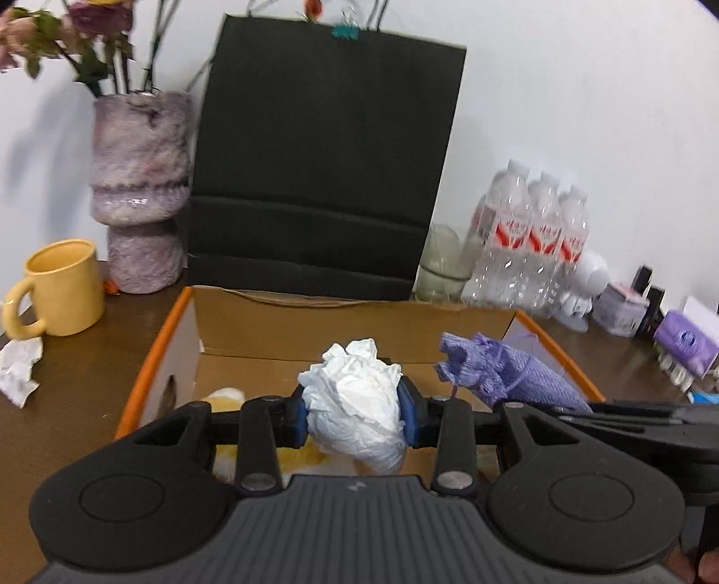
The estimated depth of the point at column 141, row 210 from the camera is 29.7 cm.
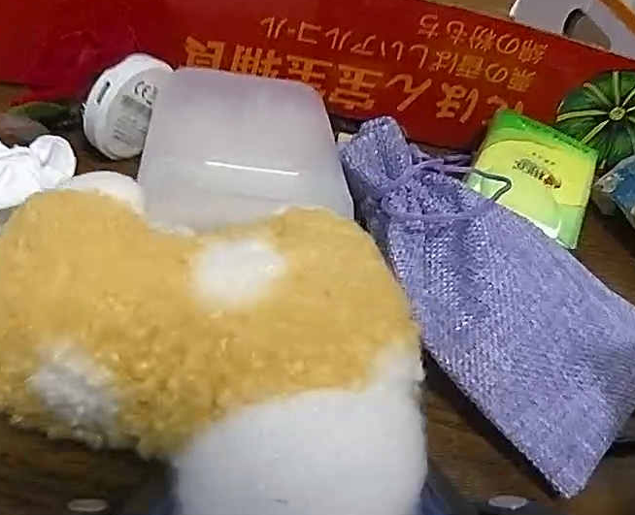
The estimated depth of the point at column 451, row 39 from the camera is 29.6 cm.
